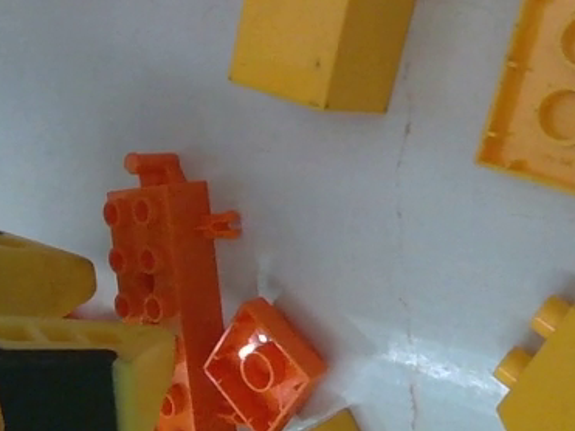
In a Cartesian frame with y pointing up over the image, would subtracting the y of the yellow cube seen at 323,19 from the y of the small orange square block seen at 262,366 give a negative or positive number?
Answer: Negative.
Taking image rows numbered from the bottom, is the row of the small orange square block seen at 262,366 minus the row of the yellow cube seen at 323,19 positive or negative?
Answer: Negative.
